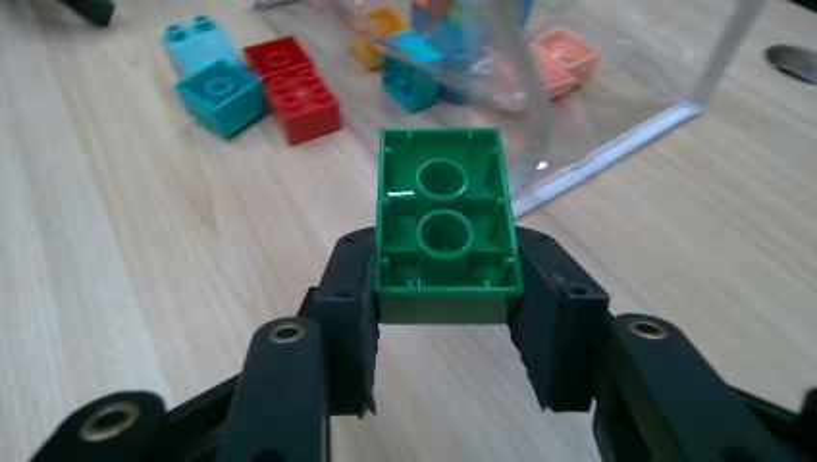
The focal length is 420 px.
A gripper closing on the green toy brick at pixel (446, 264) needs an opening of about 3 cm.
Side to side, the width of the blue brick at pixel (220, 91) is about 4 cm.
The green toy brick at pixel (446, 264) has a depth from the camera of 9 cm.
End to end, the green toy brick at pixel (446, 264) spans about 5 cm.
